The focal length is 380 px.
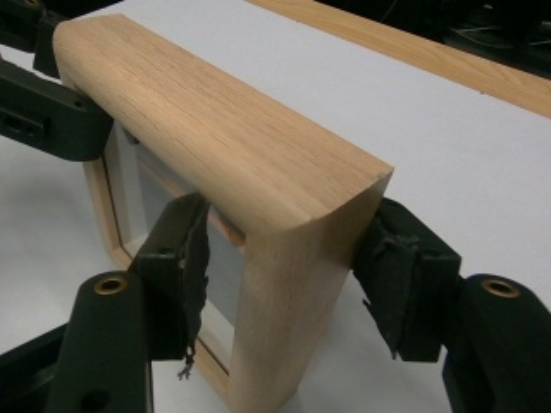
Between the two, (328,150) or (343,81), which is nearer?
(328,150)

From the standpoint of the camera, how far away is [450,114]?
0.296m

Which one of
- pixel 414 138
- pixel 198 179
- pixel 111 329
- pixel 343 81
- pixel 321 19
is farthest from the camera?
pixel 321 19

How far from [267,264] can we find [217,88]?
49mm

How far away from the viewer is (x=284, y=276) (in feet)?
0.238

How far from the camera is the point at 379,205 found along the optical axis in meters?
0.092

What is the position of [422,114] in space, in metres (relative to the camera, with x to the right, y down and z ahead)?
(0.112, -0.070, 0.296)

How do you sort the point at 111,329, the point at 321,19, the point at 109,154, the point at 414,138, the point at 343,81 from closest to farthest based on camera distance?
the point at 111,329 → the point at 109,154 → the point at 414,138 → the point at 343,81 → the point at 321,19

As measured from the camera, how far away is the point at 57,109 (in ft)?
0.378

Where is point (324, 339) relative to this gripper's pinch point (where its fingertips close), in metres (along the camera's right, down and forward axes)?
(0.024, 0.056, 0.066)

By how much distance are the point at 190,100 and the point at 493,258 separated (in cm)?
19.2

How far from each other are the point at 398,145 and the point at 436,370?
0.505ft

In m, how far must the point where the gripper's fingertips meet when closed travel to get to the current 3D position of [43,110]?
0.084

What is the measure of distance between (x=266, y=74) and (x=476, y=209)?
201mm

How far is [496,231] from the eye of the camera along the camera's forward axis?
223 millimetres

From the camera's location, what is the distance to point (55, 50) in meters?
0.107

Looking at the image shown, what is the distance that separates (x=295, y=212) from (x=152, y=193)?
7.5cm

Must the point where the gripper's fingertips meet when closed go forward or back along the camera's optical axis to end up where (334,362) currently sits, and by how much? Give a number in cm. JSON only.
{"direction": "forward", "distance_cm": 5.9}

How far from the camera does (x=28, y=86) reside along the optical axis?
111 mm

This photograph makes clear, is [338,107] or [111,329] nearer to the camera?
[111,329]

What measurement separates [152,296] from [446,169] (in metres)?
0.236

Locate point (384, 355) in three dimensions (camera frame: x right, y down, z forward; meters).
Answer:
(0.049, 0.068, 0.175)

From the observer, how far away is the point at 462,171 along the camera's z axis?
255 mm

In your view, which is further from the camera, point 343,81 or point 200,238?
point 343,81

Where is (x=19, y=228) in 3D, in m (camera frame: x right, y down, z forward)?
(-0.157, 0.013, 0.216)

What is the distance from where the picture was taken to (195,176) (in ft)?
0.252

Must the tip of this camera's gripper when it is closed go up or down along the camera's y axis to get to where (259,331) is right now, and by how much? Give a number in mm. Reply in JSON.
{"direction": "down", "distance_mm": 23}
